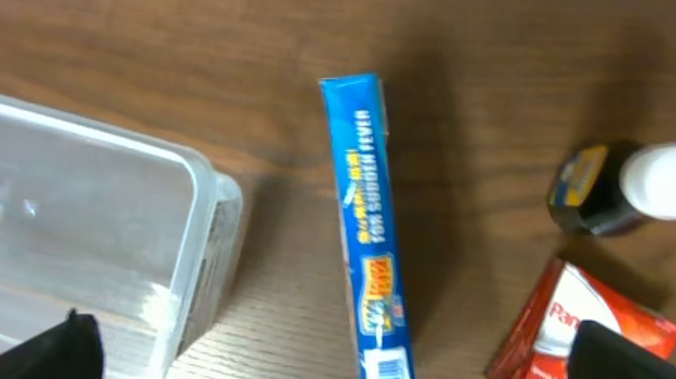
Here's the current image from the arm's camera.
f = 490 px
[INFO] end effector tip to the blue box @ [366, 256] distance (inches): 4.7
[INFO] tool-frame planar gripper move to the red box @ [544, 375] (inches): right 4.5 and down 5.4
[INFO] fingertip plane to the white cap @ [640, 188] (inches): 4.4
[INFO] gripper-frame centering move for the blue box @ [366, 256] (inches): right 0.5 and down 1.9
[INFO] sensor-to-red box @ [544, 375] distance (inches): 10.4
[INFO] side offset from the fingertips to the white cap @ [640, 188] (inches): right 5.0
